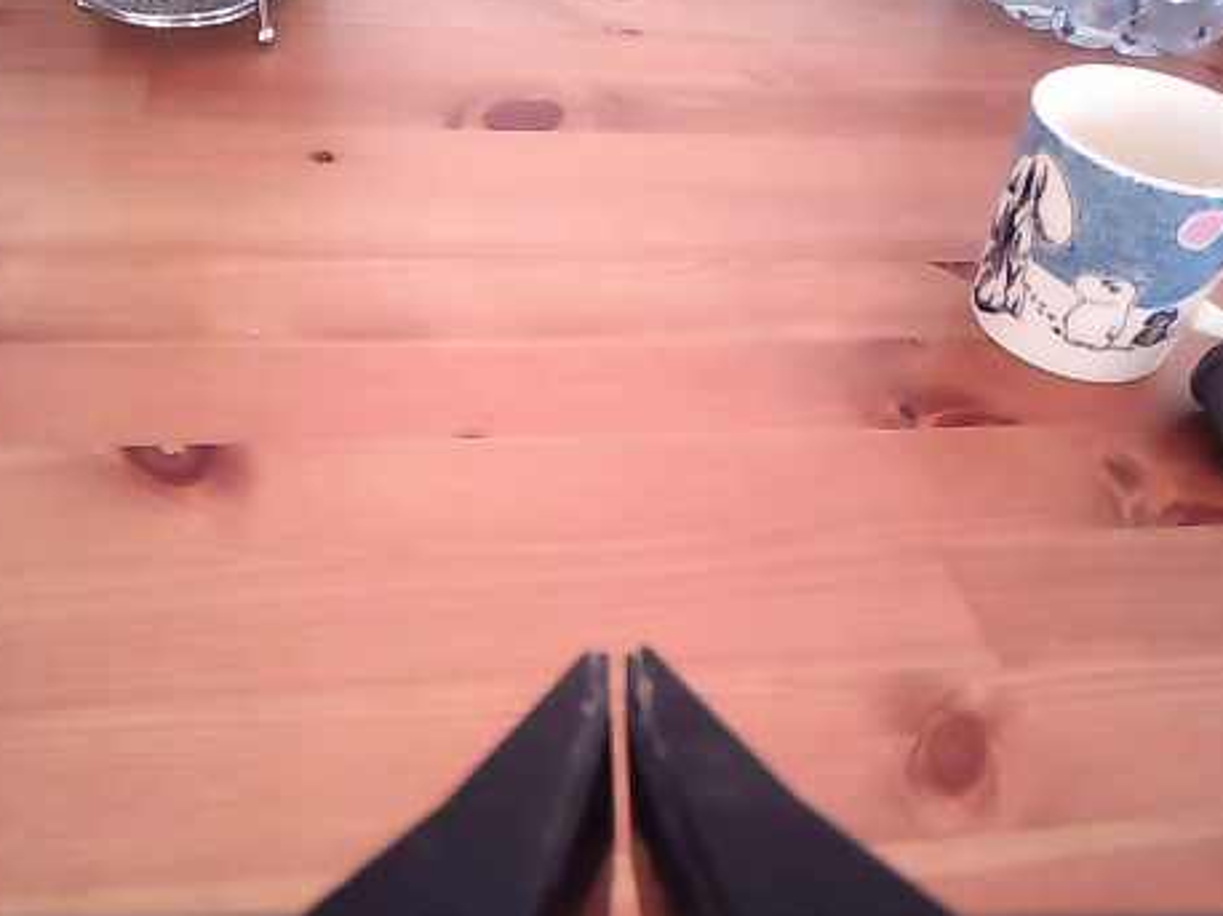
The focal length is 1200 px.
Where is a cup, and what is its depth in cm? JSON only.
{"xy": [1141, 177], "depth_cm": 36.8}
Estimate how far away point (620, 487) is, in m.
0.34
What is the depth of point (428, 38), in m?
0.52
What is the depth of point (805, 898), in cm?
7.8
